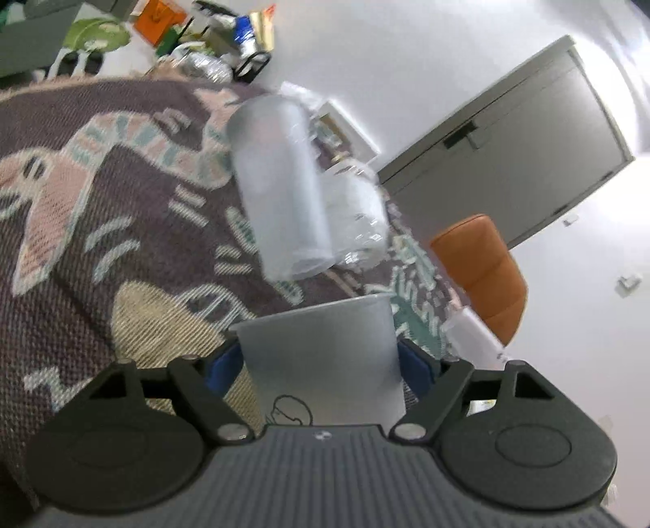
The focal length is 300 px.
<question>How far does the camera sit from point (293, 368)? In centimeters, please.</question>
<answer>About 11.4 centimeters from the camera.</answer>
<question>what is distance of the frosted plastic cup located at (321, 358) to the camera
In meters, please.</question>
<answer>Looks like 0.113 meters.</answer>
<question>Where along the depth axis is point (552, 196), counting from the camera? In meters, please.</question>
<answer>Estimated at 1.394 meters.</answer>
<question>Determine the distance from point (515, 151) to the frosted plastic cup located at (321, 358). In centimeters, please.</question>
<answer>Around 181.8 centimeters.</answer>
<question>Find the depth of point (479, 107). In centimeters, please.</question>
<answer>I'd estimate 132.4 centimeters.</answer>
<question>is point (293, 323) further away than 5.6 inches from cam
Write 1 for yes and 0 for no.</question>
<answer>0</answer>
